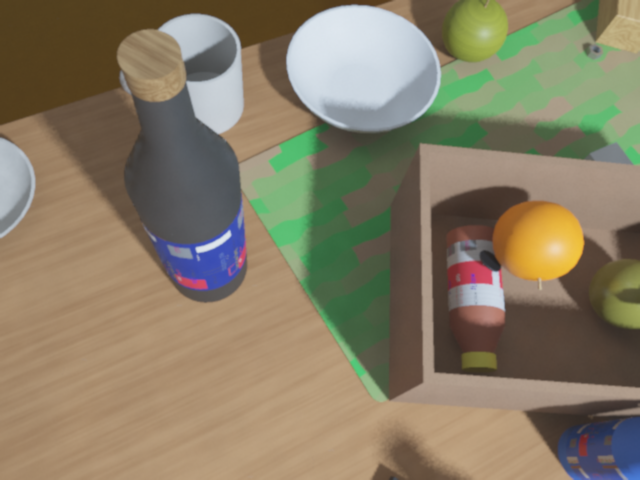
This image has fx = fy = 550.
**Question:** From the camera, how far is the spot at pixel (453, 378)? [cm]
**Answer:** about 40.0 centimeters

**Question:** Give me the depth of the bowl seen at (363, 69). [cm]
**Answer:** about 64.3 centimeters

**Question:** In this picture, how far from the camera is the coin seen at (490, 261)? [cm]
**Answer:** about 50.3 centimeters

**Question:** Range to the bottle seen at (182, 174)? [cm]
**Answer:** about 33.1 centimeters

**Question:** which is nearer, the spot at pixel (390, 203) or the spot at pixel (611, 408)
**Answer:** the spot at pixel (611, 408)

